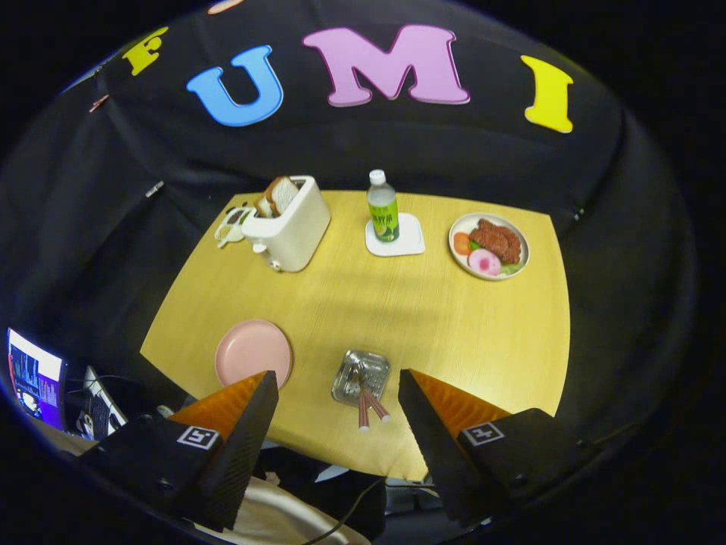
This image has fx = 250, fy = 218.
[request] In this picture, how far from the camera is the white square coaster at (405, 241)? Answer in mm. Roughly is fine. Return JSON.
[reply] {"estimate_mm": 588}
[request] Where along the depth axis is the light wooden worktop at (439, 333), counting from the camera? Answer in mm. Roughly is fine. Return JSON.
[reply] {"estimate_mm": 453}
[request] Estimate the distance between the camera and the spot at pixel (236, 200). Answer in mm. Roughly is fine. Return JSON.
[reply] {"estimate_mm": 902}
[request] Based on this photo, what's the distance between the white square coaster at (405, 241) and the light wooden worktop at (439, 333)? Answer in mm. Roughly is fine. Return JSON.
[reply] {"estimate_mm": 263}
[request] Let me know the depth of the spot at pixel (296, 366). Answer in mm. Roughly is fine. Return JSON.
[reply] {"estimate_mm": 455}
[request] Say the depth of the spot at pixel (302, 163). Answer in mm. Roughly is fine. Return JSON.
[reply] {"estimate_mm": 711}
